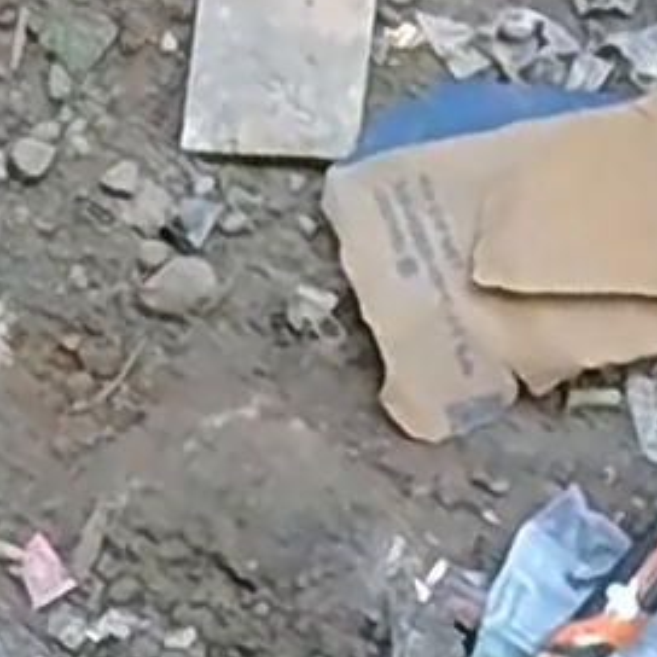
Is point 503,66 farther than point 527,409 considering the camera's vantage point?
Yes

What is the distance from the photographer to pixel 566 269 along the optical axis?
78.2 centimetres

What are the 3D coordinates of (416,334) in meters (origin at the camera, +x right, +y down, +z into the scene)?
(0.044, 0.003, 0.779)

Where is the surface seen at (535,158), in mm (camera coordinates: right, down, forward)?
(107, -88, 814)

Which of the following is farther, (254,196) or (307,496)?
(254,196)

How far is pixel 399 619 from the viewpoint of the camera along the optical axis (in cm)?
68.9

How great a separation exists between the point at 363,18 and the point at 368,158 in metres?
0.098

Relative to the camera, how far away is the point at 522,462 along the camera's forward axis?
0.764 meters

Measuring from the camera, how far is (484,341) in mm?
778

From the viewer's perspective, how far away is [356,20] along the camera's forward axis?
2.858ft

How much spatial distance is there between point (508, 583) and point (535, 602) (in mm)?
15

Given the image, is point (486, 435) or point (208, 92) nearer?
point (486, 435)

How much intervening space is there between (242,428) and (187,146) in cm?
17.2

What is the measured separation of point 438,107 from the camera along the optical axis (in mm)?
843

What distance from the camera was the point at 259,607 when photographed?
0.723 metres

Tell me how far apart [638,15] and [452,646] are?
39.0 centimetres

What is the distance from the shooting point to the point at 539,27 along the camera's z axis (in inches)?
34.52

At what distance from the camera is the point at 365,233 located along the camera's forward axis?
0.799 meters

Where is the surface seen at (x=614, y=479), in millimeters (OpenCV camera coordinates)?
(140, 74, 760)

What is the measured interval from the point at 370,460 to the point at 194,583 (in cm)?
10.6

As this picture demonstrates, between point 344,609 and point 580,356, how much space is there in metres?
0.175
